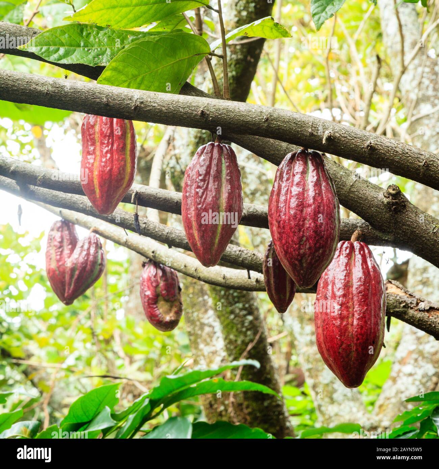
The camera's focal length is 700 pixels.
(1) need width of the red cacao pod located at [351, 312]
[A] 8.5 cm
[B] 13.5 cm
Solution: [A] 8.5 cm
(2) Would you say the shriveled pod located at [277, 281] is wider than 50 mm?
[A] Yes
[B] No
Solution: [B] No
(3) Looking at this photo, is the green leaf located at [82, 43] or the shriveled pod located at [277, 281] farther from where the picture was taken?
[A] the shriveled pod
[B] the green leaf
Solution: [A] the shriveled pod
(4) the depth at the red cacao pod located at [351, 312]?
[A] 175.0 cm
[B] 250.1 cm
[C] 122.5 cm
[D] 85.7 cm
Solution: [D] 85.7 cm
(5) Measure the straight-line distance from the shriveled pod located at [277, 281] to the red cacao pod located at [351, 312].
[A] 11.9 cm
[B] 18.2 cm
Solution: [B] 18.2 cm
